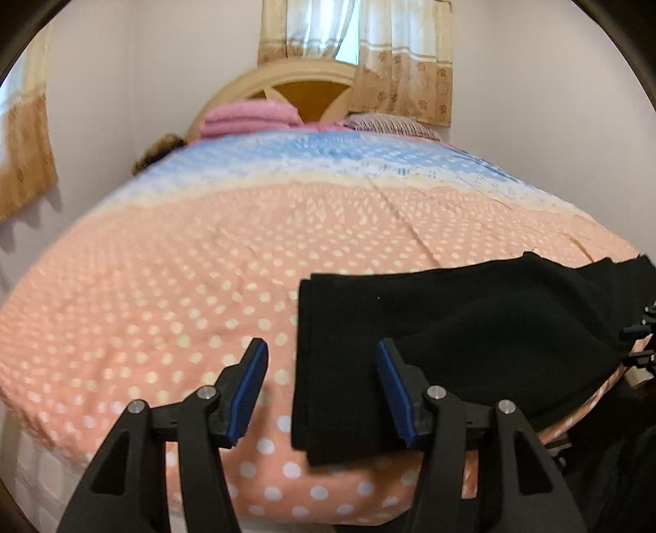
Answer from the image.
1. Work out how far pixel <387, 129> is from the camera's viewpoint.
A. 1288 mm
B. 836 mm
A
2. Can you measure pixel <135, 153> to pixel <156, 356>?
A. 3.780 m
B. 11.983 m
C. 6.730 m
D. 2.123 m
D
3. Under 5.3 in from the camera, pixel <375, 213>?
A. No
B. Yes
A
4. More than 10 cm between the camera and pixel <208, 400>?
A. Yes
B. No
B
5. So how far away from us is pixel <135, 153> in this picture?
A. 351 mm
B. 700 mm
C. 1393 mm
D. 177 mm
C
